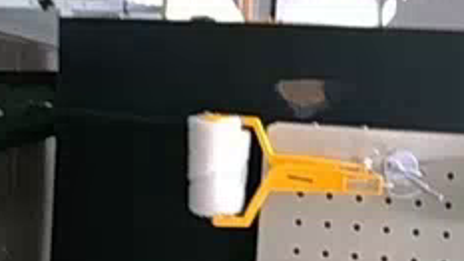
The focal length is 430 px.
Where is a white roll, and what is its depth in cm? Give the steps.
Pixel: (218, 138)
Edge pixels: (219, 120), (219, 214)
Span in pixels = 214 - 120 = 94 px
Real span ≈ 7.5 cm
Distance from the camera = focal length * real span / span in pixels = 430 * 7.5 / 94 = 34.3 cm
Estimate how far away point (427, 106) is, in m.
0.47
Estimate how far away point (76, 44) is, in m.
0.52
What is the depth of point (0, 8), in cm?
132.3
